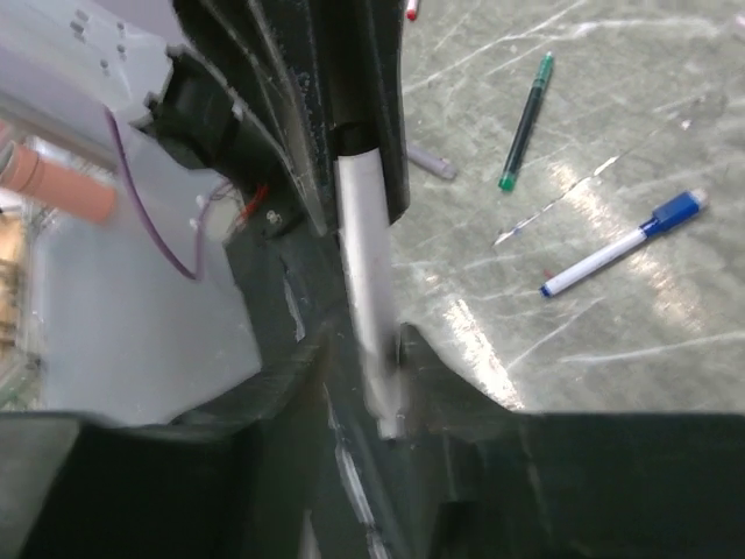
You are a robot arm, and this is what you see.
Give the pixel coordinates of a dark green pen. 526,117
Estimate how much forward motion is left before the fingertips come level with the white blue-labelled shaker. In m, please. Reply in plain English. This photo doesn't show any white blue-labelled shaker.
